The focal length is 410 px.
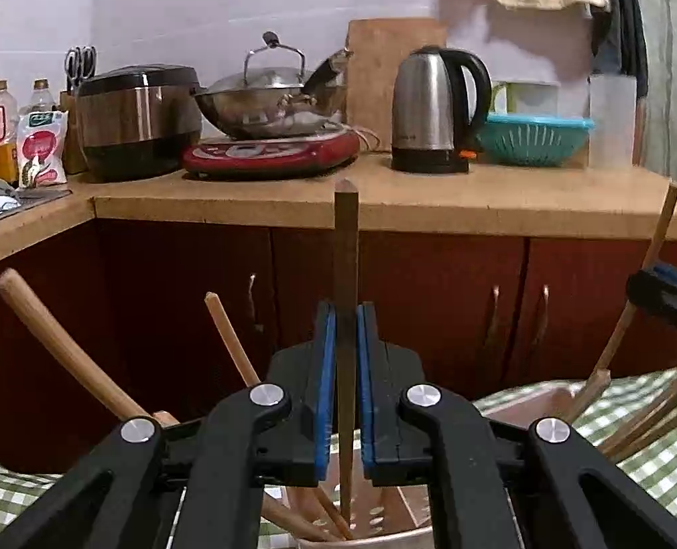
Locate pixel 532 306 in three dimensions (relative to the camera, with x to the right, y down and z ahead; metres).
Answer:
(0.279, 0.054, 0.553)

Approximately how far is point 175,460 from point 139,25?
1.414 metres

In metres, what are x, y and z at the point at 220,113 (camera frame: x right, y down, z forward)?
(-0.228, -0.303, 0.727)

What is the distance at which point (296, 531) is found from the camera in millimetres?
152

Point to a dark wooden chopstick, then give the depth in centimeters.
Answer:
(345, 264), 10.6 centimeters

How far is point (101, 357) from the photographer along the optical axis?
69.2 centimetres

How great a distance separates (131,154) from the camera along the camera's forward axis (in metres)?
0.730

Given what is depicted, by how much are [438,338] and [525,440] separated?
1.779ft

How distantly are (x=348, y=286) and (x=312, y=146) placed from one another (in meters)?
0.619

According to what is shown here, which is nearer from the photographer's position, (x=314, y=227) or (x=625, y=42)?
(x=314, y=227)

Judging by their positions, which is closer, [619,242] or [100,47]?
[619,242]

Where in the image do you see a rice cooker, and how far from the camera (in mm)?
(139,116), 715 mm

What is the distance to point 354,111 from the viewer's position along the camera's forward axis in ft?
3.209

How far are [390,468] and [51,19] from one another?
4.927 ft

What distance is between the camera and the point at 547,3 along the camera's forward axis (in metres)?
0.737

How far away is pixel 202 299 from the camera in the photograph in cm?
66.7

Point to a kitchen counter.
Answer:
[414,200]

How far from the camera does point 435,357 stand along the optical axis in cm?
61.3

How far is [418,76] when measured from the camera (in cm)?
65.7

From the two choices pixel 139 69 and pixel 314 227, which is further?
pixel 139 69
